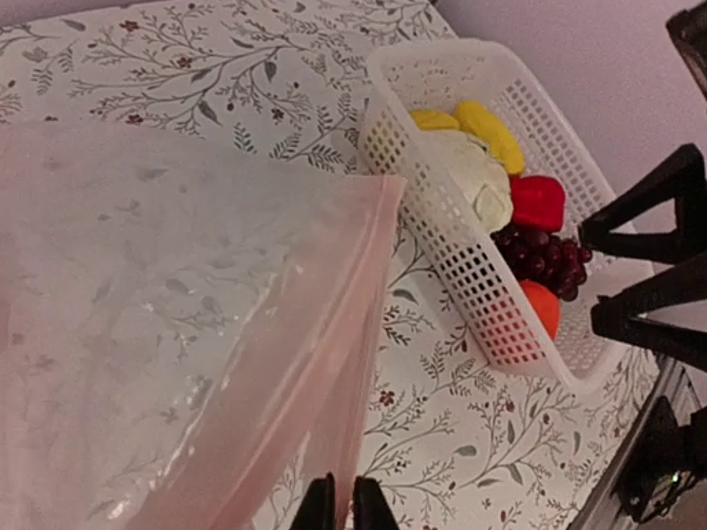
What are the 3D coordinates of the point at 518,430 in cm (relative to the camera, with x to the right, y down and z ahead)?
(16.3, 16.3, 42.4)

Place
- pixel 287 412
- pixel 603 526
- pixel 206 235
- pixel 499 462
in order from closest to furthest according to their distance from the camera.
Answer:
pixel 287 412, pixel 206 235, pixel 499 462, pixel 603 526

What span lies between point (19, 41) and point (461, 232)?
1.441 ft

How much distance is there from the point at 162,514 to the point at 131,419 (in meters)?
0.07

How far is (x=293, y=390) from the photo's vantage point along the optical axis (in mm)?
335

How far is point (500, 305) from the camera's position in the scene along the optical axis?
0.37m

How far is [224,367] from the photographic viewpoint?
1.047 ft

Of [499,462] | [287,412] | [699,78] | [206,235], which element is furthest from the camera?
[499,462]

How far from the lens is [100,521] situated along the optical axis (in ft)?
0.78

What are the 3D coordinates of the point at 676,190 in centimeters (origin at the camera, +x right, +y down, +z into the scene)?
(15.8, -3.6, 19.0)

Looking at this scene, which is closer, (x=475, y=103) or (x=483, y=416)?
(x=483, y=416)

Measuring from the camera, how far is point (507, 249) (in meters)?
0.46

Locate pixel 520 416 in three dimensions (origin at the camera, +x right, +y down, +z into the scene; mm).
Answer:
(168, 152, 432)

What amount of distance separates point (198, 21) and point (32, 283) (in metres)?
0.32

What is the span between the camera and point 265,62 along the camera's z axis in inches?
17.83

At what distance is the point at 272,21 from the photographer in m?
0.48

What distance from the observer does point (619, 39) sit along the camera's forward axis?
53.9 cm

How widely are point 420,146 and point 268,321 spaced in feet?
0.58

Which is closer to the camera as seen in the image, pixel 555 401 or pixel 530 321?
pixel 530 321

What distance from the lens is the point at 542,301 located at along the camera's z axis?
1.318ft

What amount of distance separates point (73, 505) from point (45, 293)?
14.5 centimetres

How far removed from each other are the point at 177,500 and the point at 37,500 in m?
0.09

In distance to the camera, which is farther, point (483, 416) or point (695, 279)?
point (483, 416)
